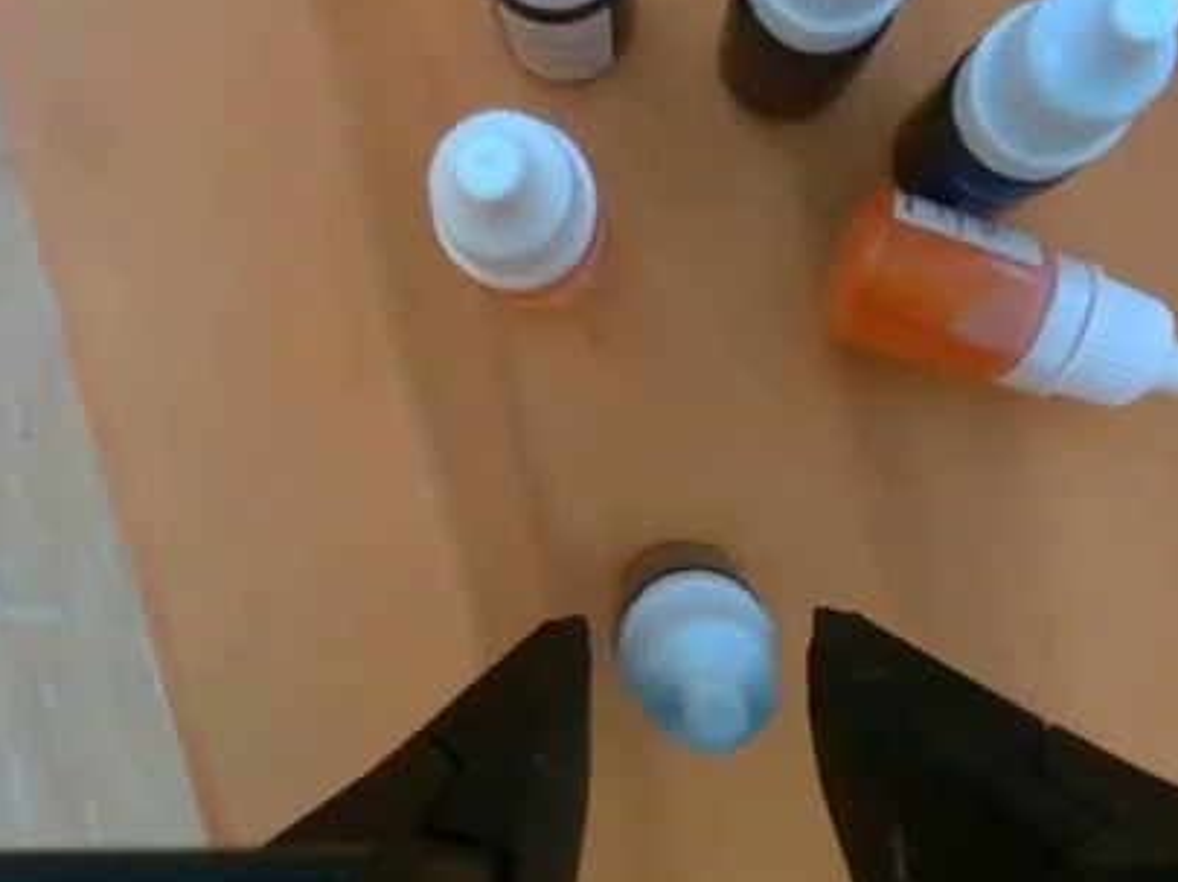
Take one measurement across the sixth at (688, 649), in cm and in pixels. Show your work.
Physical span ~ 1.6 cm
Edges: (620, 649), (775, 649)
Apparent span = 775 - 620 = 155 px
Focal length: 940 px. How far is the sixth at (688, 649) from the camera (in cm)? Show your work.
Depth = focal length * physical span / apparent span = 940 * 1.6 / 155 = 9.7 cm
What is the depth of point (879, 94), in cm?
12.0
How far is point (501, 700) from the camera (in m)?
0.081
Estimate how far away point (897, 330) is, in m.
0.109
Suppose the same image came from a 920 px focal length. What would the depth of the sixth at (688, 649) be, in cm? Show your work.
Depth = focal length * physical span / apparent span = 920 * 1.6 / 155 = 9.5 cm
